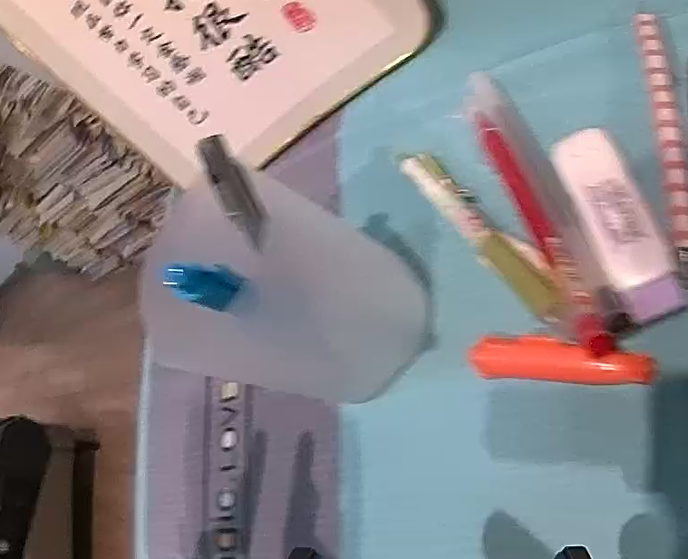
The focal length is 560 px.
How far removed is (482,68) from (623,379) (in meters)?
0.17

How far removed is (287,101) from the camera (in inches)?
12.65

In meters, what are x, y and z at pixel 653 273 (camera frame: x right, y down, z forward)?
(0.101, -0.006, 0.165)

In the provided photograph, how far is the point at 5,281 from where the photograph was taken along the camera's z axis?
2.68 meters

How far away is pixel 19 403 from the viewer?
2131 millimetres

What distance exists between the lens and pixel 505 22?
0.874 ft

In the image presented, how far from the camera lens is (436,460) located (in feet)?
0.68

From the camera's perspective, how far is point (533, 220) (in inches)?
7.91

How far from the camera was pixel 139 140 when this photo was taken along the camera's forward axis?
345mm

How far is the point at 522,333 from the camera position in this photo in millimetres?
203

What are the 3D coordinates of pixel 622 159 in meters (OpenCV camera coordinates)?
(0.098, -0.049, 0.184)

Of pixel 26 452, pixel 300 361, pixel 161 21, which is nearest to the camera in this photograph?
pixel 26 452

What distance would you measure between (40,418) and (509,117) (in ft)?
7.05

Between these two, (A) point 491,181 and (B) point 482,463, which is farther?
(A) point 491,181

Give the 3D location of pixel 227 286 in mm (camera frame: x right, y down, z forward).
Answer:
(-33, 1, 155)

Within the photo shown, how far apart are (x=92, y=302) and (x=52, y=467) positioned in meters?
0.62

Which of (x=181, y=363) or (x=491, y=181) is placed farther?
(x=491, y=181)

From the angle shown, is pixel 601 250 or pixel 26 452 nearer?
pixel 26 452

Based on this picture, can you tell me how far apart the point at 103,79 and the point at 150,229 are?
114.0 cm

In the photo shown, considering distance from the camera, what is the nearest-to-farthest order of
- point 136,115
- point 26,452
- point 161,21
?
point 26,452
point 161,21
point 136,115

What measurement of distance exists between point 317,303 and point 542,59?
162 millimetres

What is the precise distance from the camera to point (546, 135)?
0.743 ft

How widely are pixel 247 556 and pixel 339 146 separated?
0.737 feet
